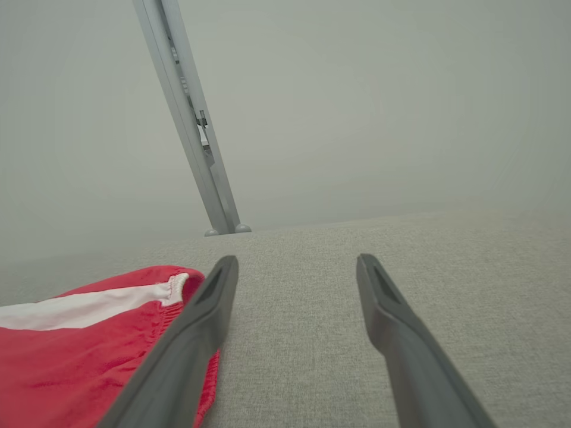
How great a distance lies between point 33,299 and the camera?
0.318 m

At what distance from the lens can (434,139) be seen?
22.46 inches

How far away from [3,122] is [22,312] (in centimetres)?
65.4

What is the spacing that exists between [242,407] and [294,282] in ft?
0.391

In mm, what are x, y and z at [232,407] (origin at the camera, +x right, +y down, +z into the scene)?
(-31, 114, 164)

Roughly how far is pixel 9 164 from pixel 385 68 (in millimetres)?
867

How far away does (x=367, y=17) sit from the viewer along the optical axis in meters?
0.505

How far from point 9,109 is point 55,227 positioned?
29.5cm

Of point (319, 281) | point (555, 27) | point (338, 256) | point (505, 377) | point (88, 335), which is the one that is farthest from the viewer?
point (555, 27)

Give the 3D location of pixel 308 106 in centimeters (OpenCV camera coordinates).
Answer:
(4.5, -20.6, 57.8)

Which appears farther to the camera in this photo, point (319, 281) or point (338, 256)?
point (338, 256)

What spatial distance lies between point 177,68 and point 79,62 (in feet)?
0.637

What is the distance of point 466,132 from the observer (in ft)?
1.826

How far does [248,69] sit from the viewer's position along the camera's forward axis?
1.854ft

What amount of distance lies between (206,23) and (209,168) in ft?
0.878

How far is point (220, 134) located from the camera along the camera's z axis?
0.626 metres

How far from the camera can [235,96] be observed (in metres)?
0.589

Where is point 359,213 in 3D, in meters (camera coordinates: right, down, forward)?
(0.166, 0.000, 0.659)

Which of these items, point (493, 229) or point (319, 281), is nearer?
point (319, 281)

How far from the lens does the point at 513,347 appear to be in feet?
0.558

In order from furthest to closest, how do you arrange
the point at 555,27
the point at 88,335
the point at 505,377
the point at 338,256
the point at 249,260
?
the point at 555,27, the point at 249,260, the point at 338,256, the point at 88,335, the point at 505,377

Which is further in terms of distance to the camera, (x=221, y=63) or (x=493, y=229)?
(x=221, y=63)

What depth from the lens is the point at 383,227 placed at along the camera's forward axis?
0.343 meters
